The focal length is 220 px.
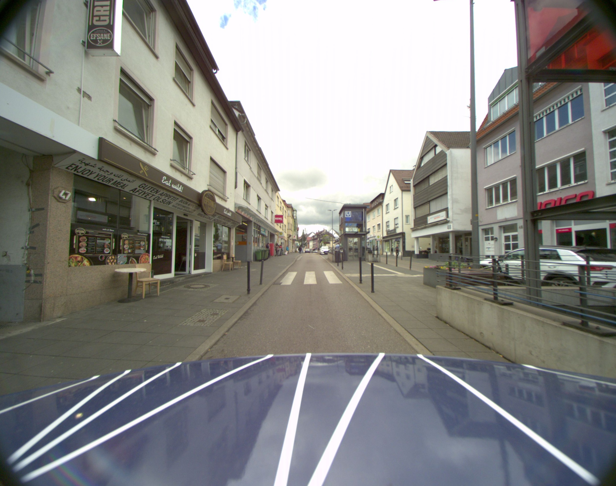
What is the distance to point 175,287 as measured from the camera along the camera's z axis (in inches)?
296

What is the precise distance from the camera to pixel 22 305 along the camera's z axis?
372 centimetres

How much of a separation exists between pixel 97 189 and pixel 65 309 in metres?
2.55

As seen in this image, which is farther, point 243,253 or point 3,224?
point 243,253

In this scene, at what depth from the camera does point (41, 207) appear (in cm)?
379

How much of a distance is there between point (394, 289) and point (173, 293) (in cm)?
716

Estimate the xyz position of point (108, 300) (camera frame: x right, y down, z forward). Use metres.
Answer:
(-4.70, 1.28, 5.07)

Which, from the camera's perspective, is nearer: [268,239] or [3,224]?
[3,224]

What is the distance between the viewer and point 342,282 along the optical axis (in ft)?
30.5

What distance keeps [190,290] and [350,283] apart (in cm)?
588

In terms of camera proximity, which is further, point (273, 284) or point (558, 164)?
point (558, 164)

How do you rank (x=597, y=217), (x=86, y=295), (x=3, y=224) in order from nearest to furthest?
1. (x=597, y=217)
2. (x=3, y=224)
3. (x=86, y=295)

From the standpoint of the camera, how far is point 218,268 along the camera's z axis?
439 inches

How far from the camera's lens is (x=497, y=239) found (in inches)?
575

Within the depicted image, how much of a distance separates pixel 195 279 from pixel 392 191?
106 ft

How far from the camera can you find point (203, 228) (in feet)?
34.1

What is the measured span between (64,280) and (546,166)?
1942 centimetres

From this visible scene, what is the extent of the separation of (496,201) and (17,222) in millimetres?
21260

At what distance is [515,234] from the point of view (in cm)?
1348

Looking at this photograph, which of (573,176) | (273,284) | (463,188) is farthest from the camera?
(463,188)

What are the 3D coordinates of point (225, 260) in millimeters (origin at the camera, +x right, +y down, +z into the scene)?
(-4494, 792, 11677)

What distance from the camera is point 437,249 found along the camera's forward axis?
26.0 m

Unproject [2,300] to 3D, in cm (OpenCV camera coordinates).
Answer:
(-530, 94, 373)
